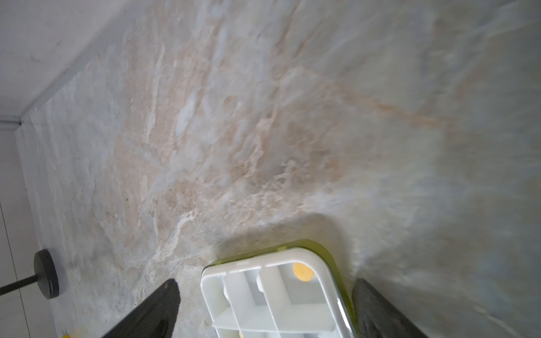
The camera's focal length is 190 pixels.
**Question:** What's the range from the camera to the point at (x=352, y=231)?
A: 16.4cm
B: 9.9cm
**Answer:** B: 9.9cm

**Question:** How far away does the point at (x=321, y=147) sit from the point where this was shot?
A: 6.0cm
B: 10.2cm
**Answer:** B: 10.2cm

**Question:** What distance separates the point at (x=450, y=211) from the point at (x=277, y=313)?
A: 52.1cm
B: 29.6cm
C: 16.8cm
D: 9.6cm
**Answer:** D: 9.6cm

**Question:** Checking: how far is the point at (x=277, y=313) from my camera right now?
A: 18.7cm
B: 6.2cm
C: 10.8cm
**Answer:** C: 10.8cm

**Question:** Need the farther of the point at (x=450, y=211) and the point at (x=291, y=205) from the camera.
A: the point at (x=450, y=211)
B: the point at (x=291, y=205)
**Answer:** B: the point at (x=291, y=205)

**Question:** Looking at this photo, what's the depth of the point at (x=432, y=139)?
A: 7.9cm
B: 3.7cm
C: 0.8cm
D: 1.7cm
**Answer:** A: 7.9cm

**Question:** Not the pixel distance, the real one: how far is the point at (x=432, y=139) from the point at (x=291, y=205)?
A: 7.1cm
B: 10.0cm
**Answer:** A: 7.1cm

**Question:** In this picture, how far from the camera is the point at (x=421, y=276)?
A: 12.4cm
B: 8.6cm
**Answer:** B: 8.6cm

